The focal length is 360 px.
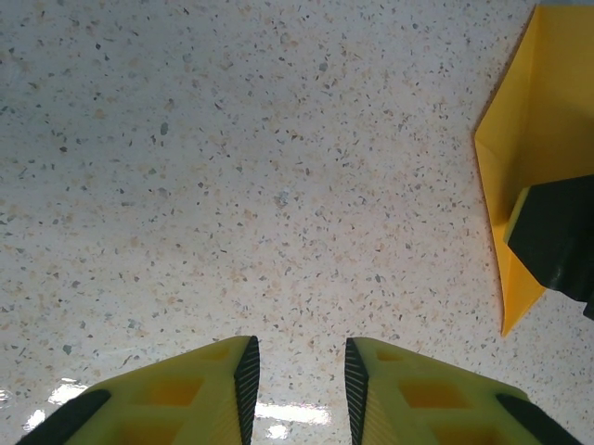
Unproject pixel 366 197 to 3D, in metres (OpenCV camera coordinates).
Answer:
(0.038, -0.013, 0.199)

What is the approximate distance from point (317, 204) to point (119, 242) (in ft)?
0.317

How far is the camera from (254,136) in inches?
6.93

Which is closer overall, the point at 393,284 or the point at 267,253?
the point at 267,253

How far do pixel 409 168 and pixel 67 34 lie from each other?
0.579 ft

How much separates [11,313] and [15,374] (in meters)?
0.026

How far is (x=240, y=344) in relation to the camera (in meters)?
0.082

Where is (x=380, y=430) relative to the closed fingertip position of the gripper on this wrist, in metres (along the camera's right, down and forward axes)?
(0.012, 0.000, -0.034)

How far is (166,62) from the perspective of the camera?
0.525ft

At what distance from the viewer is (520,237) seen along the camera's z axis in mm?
199

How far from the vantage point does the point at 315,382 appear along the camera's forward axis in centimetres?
19.7

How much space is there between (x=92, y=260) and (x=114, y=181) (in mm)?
36

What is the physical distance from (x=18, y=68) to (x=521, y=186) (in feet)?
0.911

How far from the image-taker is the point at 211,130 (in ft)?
0.554

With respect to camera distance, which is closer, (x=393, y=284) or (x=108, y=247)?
(x=108, y=247)

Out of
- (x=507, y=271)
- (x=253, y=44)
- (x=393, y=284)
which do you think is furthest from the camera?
(x=507, y=271)

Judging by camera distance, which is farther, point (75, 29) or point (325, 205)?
point (325, 205)

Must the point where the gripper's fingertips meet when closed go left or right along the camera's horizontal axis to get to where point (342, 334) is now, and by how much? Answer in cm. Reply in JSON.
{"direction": "right", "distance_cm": 2.4}

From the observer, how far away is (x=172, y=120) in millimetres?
163

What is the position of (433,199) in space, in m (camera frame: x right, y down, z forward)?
(0.082, -0.013, 0.215)

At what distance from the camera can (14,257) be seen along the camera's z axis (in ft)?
0.481

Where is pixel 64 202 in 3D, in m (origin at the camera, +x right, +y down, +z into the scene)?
(-0.098, -0.008, 0.151)

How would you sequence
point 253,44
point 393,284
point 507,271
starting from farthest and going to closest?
point 507,271 → point 393,284 → point 253,44

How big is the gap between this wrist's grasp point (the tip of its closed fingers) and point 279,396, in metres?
0.115

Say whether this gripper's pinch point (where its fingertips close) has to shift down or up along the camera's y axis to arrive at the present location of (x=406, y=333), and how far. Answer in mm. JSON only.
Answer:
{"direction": "down", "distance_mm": 33}

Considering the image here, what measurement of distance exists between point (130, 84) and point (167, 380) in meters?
0.134

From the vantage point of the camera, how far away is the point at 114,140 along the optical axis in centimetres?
15.6
